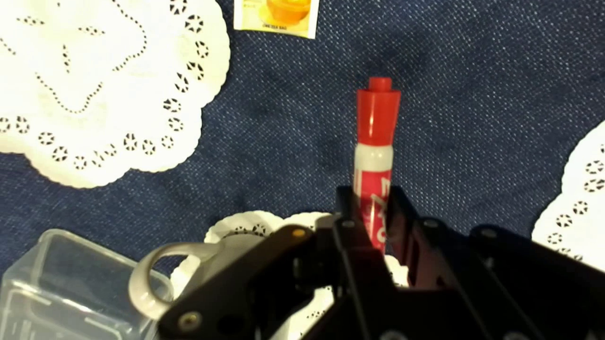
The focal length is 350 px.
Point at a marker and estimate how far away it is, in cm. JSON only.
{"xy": [379, 99], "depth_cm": 14.3}
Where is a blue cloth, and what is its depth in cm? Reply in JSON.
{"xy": [494, 62], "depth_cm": 23.8}
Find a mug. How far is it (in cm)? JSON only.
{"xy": [217, 255], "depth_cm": 27.1}
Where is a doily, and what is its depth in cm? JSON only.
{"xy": [114, 64], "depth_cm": 25.5}
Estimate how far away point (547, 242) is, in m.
0.290
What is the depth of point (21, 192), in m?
0.308
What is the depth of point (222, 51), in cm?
24.0
